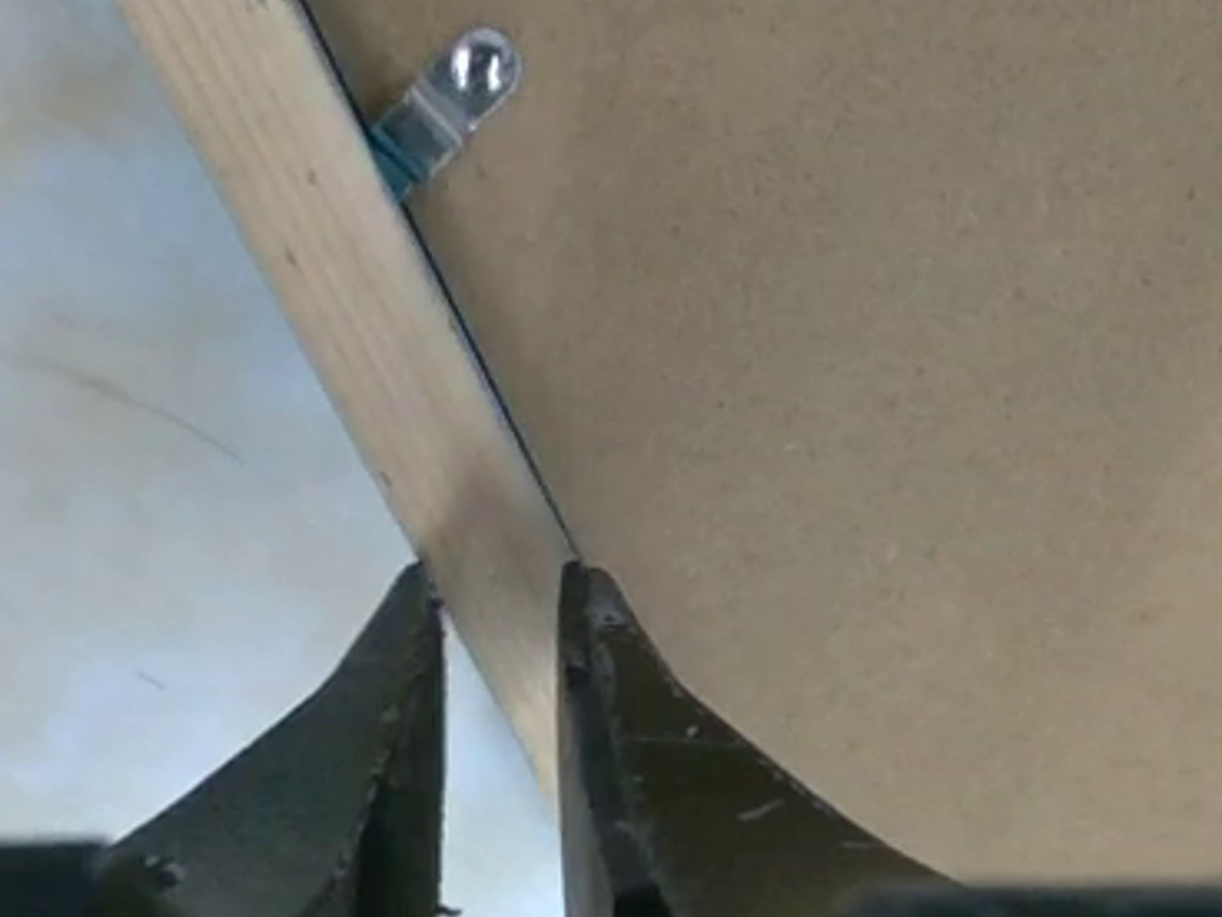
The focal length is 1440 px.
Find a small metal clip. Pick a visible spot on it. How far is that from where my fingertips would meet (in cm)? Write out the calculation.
Where the fingertips would meet: at (508, 606), depth ≈ 14.9 cm
Small metal clip: at (459, 88), depth ≈ 15.0 cm
Ahead = object depth - fingertip depth = 15.0 - 14.9 = 0.1 cm
Right of the fingertips ≈ -0.5 cm
Down from the fingertips ≈ -5.4 cm
Total distance = √(ahead² + right² + down²) = √(0.1² + (-0.5)² + (-5.4)²) = 5.4 cm
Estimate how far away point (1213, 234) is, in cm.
16.5
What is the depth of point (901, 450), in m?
0.171
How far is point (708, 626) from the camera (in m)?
0.176
